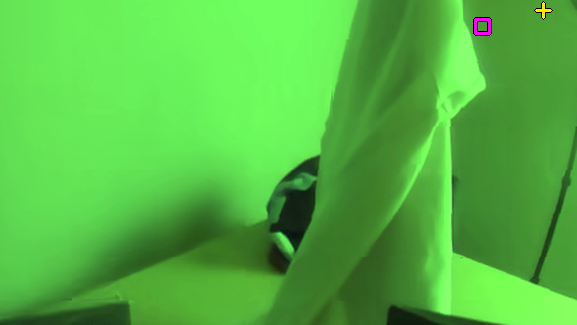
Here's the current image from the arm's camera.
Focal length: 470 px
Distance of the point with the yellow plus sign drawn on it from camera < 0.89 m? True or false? false
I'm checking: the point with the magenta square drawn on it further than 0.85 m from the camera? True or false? true
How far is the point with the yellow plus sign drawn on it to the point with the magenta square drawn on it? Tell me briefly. Somewhere around 0.29 m.
